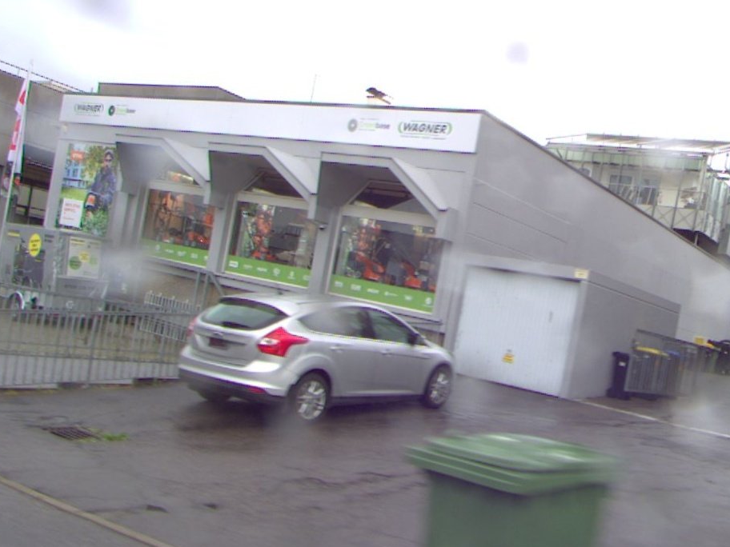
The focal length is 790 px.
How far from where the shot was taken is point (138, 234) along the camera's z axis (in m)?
23.6

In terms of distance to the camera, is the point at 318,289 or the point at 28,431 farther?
the point at 318,289

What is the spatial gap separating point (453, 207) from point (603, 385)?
4.74 metres

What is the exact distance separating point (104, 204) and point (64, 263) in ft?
10.3

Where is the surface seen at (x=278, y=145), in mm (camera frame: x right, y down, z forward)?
(-2018, -2937, 20122)

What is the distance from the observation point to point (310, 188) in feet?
61.3

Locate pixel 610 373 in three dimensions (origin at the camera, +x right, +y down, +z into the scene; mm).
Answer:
(5064, 1988, 15778)

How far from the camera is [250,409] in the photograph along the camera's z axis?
33.8 feet

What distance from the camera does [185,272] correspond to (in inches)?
854

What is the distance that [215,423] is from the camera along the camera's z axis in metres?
9.51

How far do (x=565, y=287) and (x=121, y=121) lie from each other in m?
14.7

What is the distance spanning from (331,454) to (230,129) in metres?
14.3

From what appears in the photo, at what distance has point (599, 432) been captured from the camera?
11.3 m

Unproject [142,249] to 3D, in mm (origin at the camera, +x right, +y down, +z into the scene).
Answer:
(-6063, -579, 23556)

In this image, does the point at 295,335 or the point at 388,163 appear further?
the point at 388,163

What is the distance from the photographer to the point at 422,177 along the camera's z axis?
1666cm

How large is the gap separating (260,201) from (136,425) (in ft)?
39.7

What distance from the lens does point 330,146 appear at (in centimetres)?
1902

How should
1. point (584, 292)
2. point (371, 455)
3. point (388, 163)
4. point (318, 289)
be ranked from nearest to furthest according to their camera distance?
point (371, 455), point (584, 292), point (388, 163), point (318, 289)

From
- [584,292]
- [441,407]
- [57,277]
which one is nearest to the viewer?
[441,407]

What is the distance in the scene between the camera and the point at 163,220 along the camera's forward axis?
24549mm

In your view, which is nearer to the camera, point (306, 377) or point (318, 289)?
point (306, 377)

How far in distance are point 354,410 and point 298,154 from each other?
394 inches
